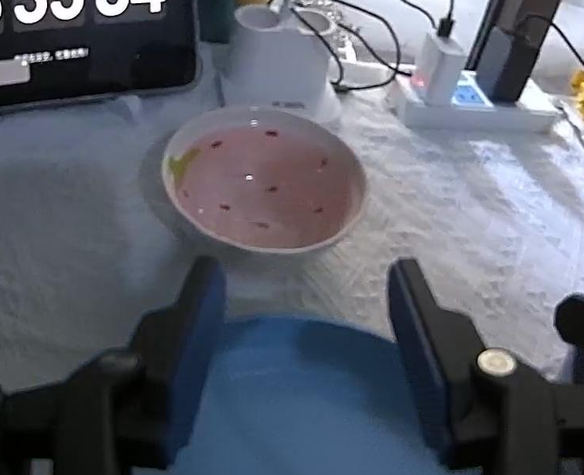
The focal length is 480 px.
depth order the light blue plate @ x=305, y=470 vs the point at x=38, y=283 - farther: The point at x=38, y=283.
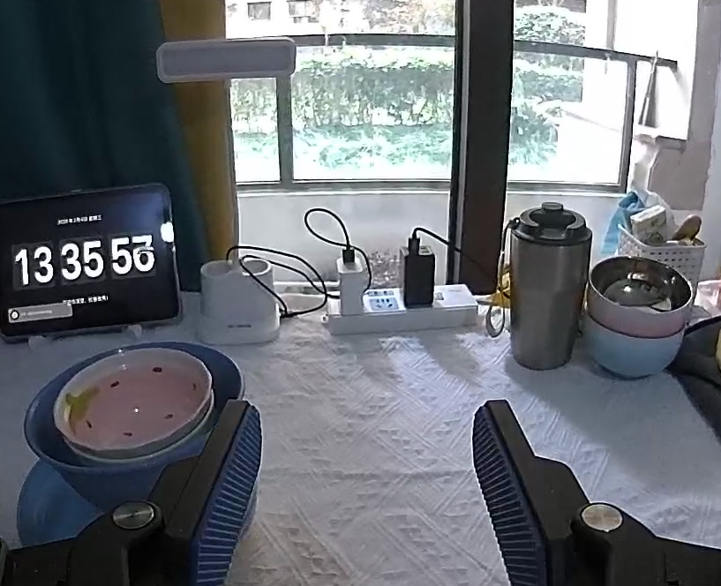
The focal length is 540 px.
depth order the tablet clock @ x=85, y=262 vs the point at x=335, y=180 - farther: The point at x=335, y=180.
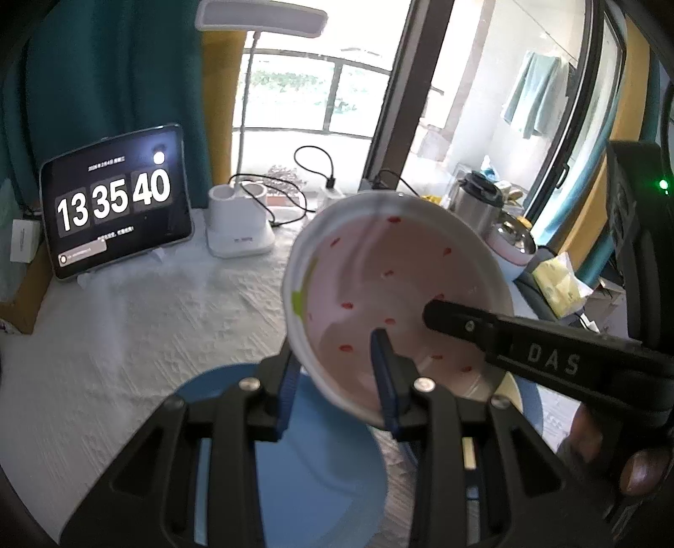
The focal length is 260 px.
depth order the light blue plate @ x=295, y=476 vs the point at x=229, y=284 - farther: The point at x=229, y=284.
